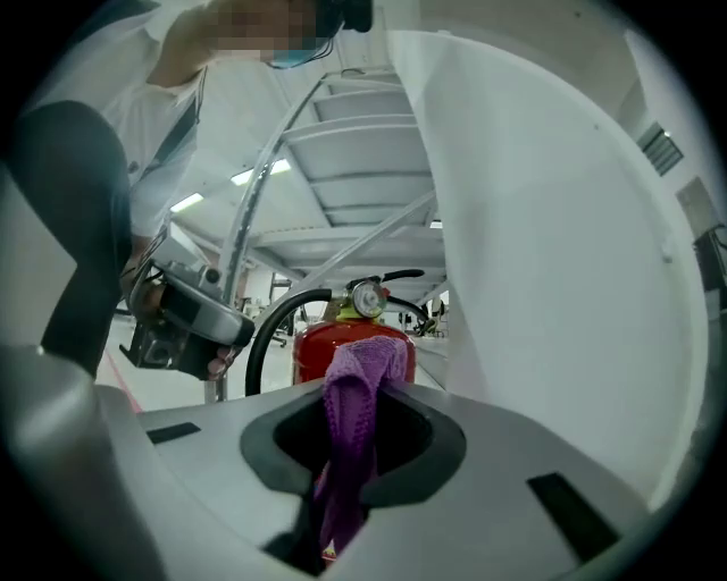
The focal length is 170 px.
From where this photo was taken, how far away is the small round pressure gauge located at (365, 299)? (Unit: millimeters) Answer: 157 millimeters
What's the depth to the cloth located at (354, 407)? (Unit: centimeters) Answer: 8.2 centimeters
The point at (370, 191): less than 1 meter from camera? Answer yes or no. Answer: yes
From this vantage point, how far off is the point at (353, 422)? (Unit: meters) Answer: 0.079 meters
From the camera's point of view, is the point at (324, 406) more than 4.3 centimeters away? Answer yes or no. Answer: yes
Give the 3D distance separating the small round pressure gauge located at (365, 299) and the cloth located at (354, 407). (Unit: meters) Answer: 0.094 meters
